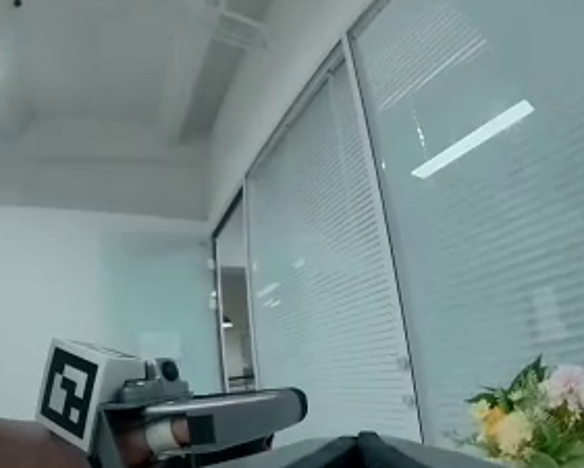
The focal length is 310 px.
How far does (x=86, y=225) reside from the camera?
236.7cm

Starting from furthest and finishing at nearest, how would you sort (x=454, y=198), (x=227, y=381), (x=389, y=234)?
(x=227, y=381) > (x=389, y=234) > (x=454, y=198)

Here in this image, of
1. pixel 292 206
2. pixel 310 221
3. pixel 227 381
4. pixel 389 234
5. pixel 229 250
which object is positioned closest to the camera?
pixel 389 234

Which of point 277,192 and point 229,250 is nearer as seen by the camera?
point 277,192

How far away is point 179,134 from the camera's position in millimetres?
2960

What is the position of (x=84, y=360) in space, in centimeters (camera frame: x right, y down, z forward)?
(-14.7, 8.1, 19.5)

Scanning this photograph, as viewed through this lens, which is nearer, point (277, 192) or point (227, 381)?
point (277, 192)

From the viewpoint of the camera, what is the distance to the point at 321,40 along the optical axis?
4.350ft

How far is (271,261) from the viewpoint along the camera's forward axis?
1548 millimetres

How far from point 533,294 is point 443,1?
2.760ft

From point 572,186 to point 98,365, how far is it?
0.687m

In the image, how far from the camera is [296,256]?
51.45 inches

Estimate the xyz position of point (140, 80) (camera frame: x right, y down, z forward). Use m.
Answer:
(-1.294, -1.294, 2.537)

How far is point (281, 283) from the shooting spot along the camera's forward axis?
1.416 meters

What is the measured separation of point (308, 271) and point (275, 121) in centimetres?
86.2

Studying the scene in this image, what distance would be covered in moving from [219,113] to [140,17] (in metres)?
1.062

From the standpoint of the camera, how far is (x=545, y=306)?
43.7 centimetres

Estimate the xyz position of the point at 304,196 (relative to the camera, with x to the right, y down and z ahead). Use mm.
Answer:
(49, -155, 1312)

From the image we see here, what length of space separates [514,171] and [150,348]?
2.441 metres

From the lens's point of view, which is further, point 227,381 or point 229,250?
point 229,250

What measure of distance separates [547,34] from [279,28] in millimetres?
1690

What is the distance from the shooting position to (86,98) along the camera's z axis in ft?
8.392

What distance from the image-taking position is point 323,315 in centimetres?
107.7
